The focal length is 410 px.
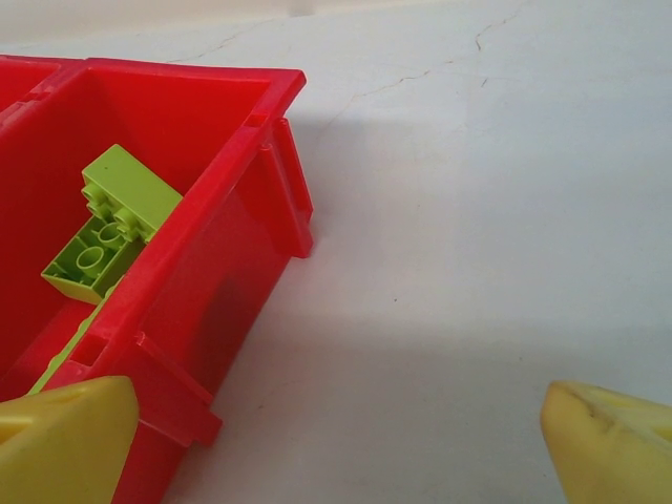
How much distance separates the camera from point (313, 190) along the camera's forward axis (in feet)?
0.77

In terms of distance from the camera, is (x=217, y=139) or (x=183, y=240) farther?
(x=217, y=139)

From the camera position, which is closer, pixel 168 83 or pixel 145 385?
pixel 145 385

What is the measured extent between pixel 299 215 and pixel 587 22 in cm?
27.9

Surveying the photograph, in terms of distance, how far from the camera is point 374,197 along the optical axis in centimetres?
22.2

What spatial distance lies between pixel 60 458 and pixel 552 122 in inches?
10.48

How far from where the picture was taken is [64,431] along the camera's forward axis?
7.2cm

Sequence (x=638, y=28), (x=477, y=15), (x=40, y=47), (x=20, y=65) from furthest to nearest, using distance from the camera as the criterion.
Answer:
(x=40, y=47)
(x=477, y=15)
(x=638, y=28)
(x=20, y=65)

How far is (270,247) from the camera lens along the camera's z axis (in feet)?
0.59

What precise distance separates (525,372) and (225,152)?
0.438ft

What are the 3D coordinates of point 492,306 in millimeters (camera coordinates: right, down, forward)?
(67, 23, 173)

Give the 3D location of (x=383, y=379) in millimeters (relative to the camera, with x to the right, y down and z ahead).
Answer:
(19, 50, 161)

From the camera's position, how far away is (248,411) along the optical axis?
161mm

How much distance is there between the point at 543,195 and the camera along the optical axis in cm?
20.5

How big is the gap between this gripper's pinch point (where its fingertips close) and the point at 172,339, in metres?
0.06

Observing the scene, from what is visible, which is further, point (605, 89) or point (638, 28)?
point (638, 28)

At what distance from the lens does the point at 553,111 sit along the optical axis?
24.4 cm

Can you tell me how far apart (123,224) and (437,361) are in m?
0.14

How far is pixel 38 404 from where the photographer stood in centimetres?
7.6

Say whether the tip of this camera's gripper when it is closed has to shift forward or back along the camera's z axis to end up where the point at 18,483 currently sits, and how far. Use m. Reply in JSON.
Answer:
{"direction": "back", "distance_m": 0.032}

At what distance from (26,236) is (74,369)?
0.12m

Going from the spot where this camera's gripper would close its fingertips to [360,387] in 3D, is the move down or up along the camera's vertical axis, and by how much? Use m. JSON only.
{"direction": "down", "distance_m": 0.019}

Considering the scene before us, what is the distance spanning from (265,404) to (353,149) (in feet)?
0.51

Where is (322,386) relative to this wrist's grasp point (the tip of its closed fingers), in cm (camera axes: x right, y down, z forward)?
(-0.6, 2.0, 6.9)

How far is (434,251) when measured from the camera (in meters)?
0.19

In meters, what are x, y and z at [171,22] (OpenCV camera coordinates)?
(-0.167, -0.237, 0.422)

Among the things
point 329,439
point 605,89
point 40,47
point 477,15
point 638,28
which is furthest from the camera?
point 40,47
